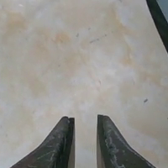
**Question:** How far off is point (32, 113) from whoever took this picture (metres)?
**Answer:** Roughly 0.326 m from the viewpoint.

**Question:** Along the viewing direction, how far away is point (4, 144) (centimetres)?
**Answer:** Depth: 33.4 cm.

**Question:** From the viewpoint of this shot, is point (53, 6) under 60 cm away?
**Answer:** yes

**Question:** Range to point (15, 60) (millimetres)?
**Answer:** 332 mm.

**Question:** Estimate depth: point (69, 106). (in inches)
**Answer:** I'd estimate 12.5 in.

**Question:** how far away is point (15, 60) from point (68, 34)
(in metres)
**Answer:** The distance is about 0.055 m.

